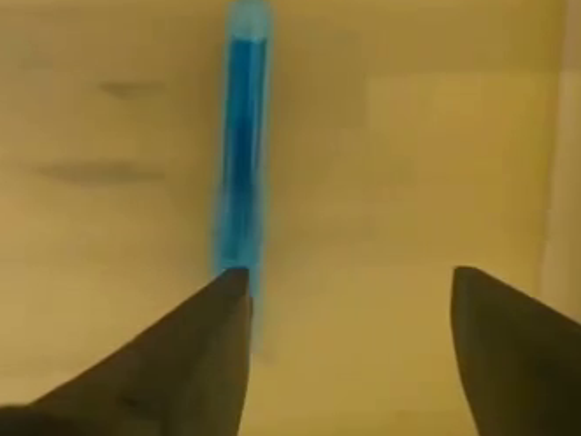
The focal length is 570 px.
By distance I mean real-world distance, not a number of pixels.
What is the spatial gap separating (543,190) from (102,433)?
13.7 centimetres

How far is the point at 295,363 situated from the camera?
15.5 cm

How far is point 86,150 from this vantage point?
0.427 ft

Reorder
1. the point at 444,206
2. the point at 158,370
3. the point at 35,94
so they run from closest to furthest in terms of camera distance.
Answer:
the point at 158,370 → the point at 35,94 → the point at 444,206

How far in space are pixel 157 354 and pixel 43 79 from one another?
8.1 cm

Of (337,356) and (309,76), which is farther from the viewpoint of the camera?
(337,356)

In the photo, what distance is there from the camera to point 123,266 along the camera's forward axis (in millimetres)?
140

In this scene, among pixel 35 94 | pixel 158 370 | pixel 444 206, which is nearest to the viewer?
pixel 158 370

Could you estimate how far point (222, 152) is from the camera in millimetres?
134

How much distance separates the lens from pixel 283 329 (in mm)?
151

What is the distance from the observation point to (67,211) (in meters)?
0.13

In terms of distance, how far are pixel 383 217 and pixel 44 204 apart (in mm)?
82

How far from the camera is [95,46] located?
124mm

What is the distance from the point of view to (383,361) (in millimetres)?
158

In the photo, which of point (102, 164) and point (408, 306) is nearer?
point (102, 164)

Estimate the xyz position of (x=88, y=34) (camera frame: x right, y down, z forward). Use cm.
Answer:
(-4.4, -4.0, 12.3)

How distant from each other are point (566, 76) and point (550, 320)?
3.32 inches

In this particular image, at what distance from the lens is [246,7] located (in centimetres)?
12.5

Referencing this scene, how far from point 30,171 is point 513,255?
0.12 meters

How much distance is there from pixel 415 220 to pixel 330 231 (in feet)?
0.07

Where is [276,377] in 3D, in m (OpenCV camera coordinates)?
(-0.004, 0.043, 0.155)

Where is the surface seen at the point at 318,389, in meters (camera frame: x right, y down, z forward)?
(0.008, 0.047, 0.158)
